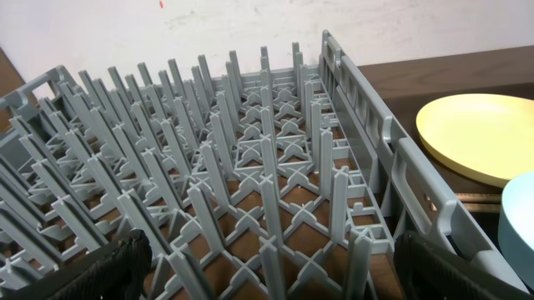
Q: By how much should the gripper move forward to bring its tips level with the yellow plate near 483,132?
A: 24.9cm
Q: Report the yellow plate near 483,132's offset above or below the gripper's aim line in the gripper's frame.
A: Down by 5.9cm
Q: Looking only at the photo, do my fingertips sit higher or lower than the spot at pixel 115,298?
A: Higher
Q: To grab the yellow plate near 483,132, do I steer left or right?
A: Right
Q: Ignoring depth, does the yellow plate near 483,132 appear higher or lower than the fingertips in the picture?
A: Higher
